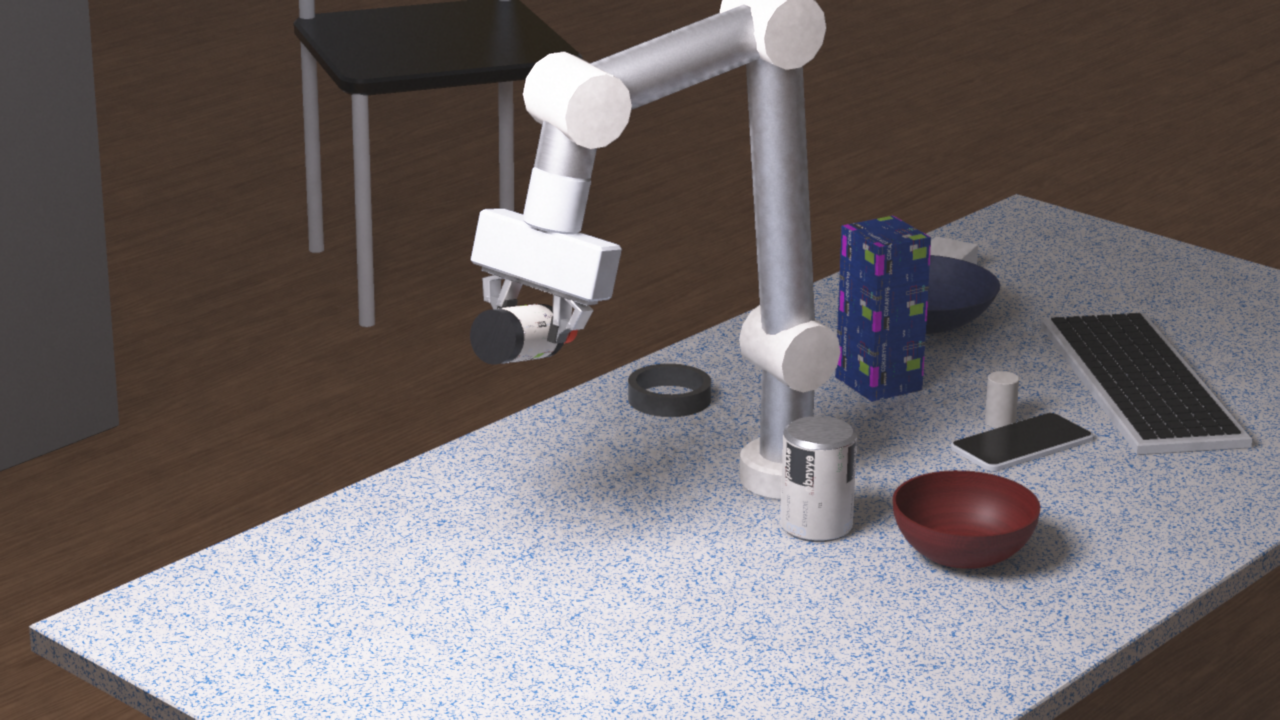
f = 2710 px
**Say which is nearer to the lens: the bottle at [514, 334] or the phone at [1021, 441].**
the bottle

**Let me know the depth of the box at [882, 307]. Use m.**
approximately 3.02 m

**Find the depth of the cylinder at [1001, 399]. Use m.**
approximately 2.98 m

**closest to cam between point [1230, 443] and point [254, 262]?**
point [1230, 443]

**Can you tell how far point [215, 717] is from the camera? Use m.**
approximately 2.42 m

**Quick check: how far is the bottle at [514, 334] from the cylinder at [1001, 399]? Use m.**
approximately 0.67 m

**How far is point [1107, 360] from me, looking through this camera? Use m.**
approximately 3.14 m

